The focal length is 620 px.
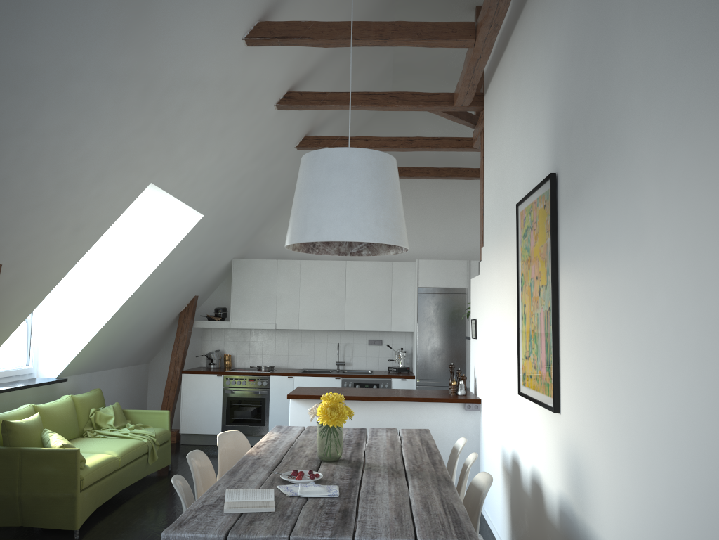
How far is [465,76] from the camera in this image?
4.90 m

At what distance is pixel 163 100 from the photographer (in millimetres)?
4092

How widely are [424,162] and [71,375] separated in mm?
5175

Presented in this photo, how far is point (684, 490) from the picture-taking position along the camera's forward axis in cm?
177

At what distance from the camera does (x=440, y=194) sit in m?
8.64

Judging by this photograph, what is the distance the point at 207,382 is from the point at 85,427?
2005 millimetres

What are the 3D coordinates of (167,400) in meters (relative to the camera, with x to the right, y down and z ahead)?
(-2.44, 1.65, 7.90)

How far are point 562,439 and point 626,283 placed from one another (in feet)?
3.48

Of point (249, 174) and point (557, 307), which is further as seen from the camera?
point (249, 174)

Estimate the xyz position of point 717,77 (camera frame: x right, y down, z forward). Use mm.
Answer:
(937, -503, 1632)

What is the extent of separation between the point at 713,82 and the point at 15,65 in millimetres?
2829

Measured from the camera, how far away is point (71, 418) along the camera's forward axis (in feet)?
18.4

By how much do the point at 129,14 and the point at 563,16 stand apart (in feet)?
7.23

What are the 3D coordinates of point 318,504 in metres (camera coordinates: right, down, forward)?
(-0.17, 0.98, 2.60)

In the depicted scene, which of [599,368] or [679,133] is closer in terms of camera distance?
[679,133]

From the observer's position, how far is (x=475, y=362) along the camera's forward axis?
5.75m

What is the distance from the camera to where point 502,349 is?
4.47 metres

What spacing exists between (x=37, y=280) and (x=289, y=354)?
14.5ft

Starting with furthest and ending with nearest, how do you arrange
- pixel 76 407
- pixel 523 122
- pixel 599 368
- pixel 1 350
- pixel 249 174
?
1. pixel 1 350
2. pixel 249 174
3. pixel 76 407
4. pixel 523 122
5. pixel 599 368

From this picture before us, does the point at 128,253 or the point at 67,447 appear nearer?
the point at 67,447

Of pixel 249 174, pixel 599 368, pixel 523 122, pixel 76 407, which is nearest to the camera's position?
pixel 599 368

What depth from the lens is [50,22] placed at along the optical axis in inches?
112

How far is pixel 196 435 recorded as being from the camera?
25.5ft
